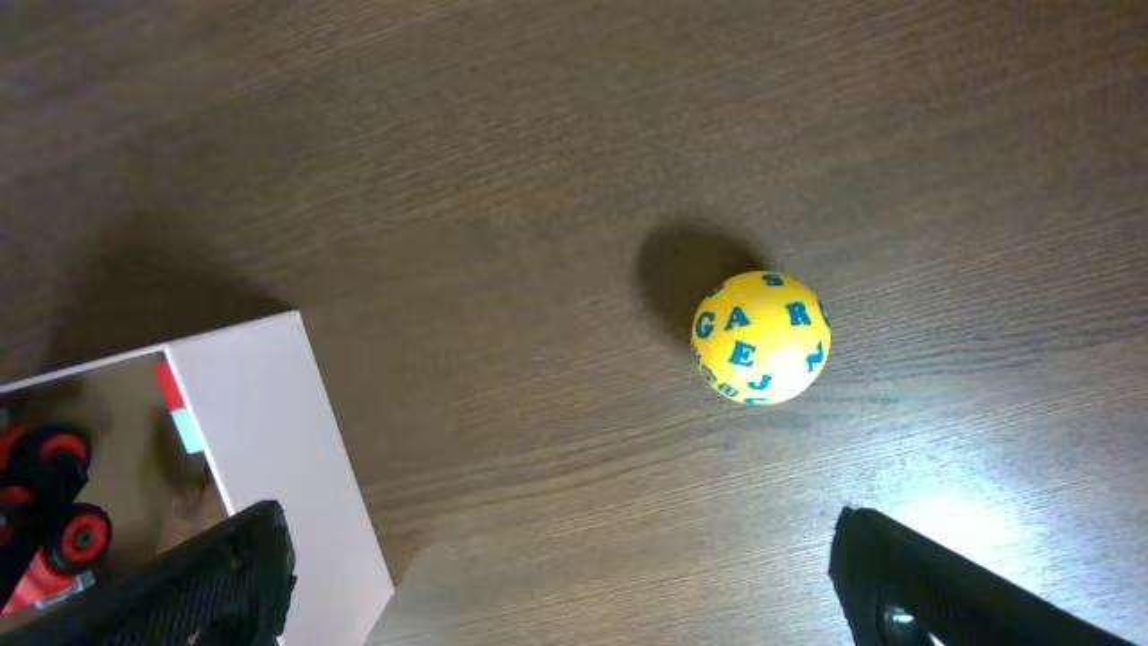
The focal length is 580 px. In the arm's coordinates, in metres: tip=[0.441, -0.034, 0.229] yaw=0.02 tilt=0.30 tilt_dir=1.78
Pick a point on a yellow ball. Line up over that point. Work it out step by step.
Yellow ball: at (759, 343)
Spot straight below the gripper: (596, 328)
Error right in the picture ≈ 0.074 m
Error up in the picture ≈ 0.003 m
Picture right, in the arm's axes = (cos(yaw), sin(yaw)) = (cos(0.02), sin(0.02)) = (1.000, 0.020)
Picture up, in the arm's axes = (-sin(yaw), cos(yaw)) = (-0.020, 1.000)
Move = error right * picture right + error up * picture up = 0.074 * (1.000, 0.020) + 0.003 * (-0.020, 1.000) = (0.074, 0.004) m
Target = tip + move = (0.441, -0.034) + (0.074, 0.004) = (0.515, -0.030) m
Distance to move = sqrt(0.074^2 + 0.004^2) = 0.074 m
Lined up already (within 0.02 m)? 0.074 >= 0.02, so no
